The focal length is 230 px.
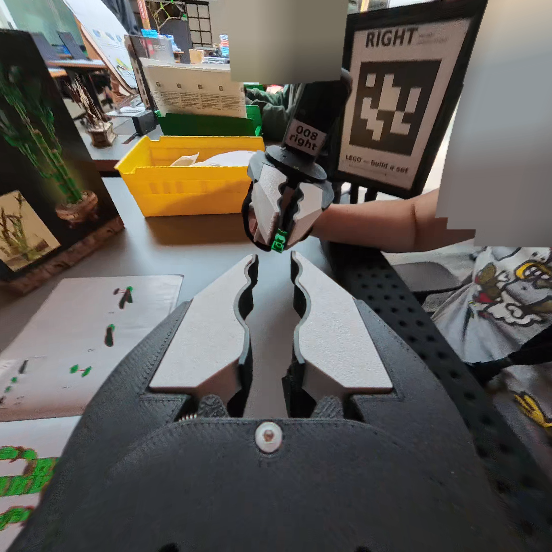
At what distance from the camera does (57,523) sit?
4.2cm

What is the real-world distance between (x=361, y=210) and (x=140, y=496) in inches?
15.62

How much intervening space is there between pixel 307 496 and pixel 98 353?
0.308m

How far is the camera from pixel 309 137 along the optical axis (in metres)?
0.254

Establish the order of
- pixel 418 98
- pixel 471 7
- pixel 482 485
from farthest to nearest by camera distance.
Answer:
pixel 418 98
pixel 471 7
pixel 482 485

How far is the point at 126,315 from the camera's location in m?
0.305

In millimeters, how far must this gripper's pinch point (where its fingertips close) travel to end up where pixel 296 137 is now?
177

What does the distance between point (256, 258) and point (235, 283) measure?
0.104 ft

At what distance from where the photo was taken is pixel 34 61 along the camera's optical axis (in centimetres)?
28.1

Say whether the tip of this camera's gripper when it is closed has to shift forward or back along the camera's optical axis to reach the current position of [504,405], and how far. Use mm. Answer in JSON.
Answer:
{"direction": "forward", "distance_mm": 95}

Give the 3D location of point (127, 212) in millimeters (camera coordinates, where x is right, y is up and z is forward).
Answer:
(-317, 135, 494)

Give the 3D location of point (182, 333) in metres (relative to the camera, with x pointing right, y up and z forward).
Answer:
(-0.033, -0.020, 0.080)

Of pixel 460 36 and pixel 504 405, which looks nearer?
pixel 504 405

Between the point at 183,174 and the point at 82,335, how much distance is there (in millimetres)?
304

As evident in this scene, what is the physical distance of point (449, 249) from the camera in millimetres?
1582

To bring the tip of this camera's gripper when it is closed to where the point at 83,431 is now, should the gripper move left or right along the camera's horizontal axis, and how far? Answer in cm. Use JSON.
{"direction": "left", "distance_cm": 4.5}

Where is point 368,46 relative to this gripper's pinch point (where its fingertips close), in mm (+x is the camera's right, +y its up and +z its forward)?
(179, 426, 292)

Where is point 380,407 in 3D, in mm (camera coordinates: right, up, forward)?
(27, -34, 59)

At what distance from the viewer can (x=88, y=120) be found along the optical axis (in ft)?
2.268

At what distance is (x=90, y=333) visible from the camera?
285mm

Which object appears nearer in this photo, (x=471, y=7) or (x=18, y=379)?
(x=18, y=379)

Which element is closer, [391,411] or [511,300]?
[391,411]

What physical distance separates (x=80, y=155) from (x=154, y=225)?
148 mm

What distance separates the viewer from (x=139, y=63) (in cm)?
83.5

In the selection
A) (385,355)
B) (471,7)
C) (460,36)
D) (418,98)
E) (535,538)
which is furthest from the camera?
(418,98)

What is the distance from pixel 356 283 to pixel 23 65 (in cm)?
49.1

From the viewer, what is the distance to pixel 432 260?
152.1cm
